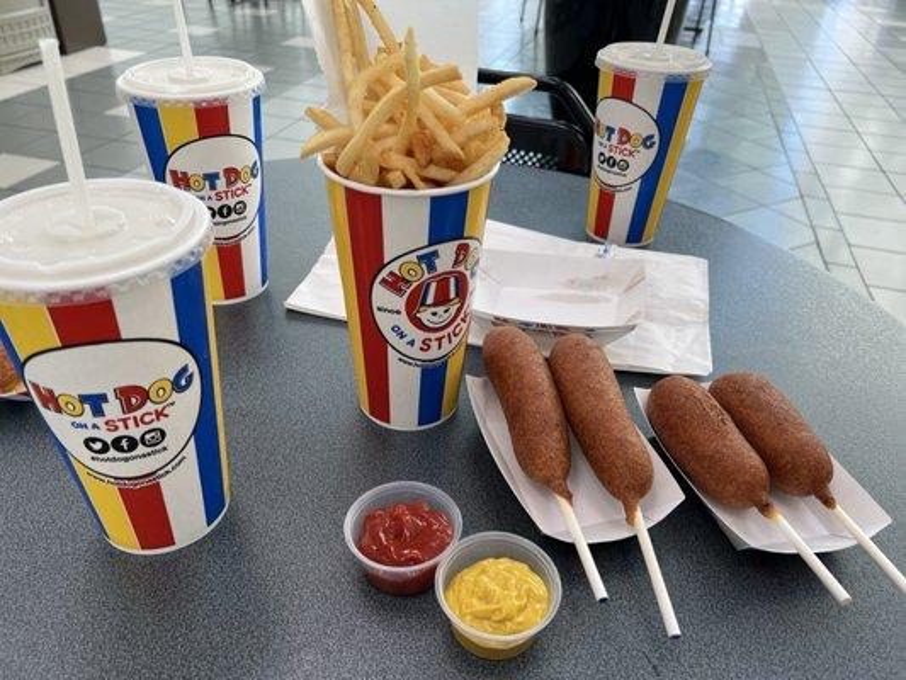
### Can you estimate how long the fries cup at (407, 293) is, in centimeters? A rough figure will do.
The estimate for the length of the fries cup at (407, 293) is 14cm.

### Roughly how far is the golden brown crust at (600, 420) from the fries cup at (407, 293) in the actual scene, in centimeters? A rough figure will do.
From the golden brown crust at (600, 420) to the fries cup at (407, 293) it is 13cm.

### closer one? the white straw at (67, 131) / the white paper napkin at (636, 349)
Out of the white straw at (67, 131) and the white paper napkin at (636, 349), closest to the camera is the white straw.

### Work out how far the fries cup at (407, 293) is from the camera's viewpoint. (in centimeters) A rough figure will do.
From the viewpoint of this photo, the fries cup at (407, 293) is 58cm away.

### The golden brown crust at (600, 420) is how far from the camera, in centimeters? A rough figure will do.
The golden brown crust at (600, 420) has a depth from the camera of 56cm.

